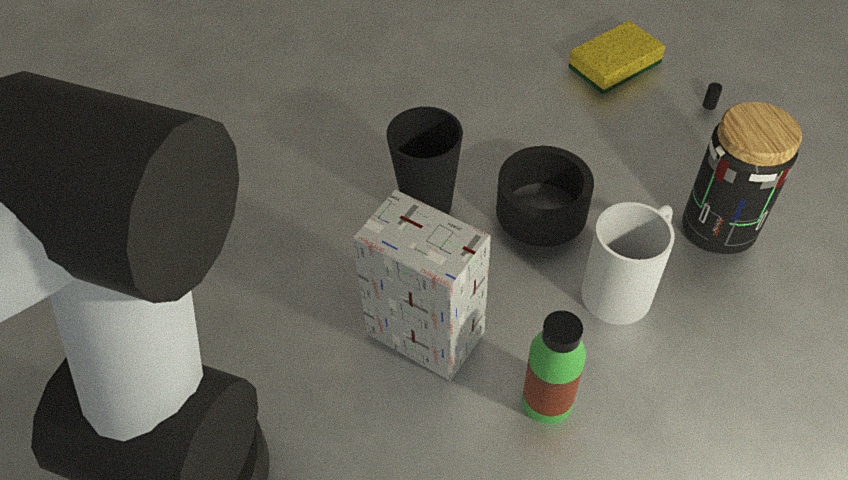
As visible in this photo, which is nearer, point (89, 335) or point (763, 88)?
point (89, 335)

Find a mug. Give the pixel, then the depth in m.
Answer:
(620,277), 0.679 m

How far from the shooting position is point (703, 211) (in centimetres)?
75.1

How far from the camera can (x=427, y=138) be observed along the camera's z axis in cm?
79.2

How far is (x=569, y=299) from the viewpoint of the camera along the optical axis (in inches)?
29.68

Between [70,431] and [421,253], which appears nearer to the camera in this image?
[70,431]

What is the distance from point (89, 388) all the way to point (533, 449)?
0.35 metres

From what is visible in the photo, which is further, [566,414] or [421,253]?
[566,414]

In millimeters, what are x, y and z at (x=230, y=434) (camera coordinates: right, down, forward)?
(-142, 142, 578)

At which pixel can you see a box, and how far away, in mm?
(423,282), 604 mm

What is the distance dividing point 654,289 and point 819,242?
0.21 m

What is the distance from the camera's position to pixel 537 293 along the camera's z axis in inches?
29.88

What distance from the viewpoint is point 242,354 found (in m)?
0.73

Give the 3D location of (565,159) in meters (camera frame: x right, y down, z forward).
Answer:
(0.144, -0.082, 0.804)

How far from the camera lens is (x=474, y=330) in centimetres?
70.0

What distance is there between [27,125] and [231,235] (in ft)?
1.33

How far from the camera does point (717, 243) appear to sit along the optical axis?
30.13 inches

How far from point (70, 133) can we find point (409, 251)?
10.73 inches

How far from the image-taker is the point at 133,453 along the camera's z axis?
0.53m
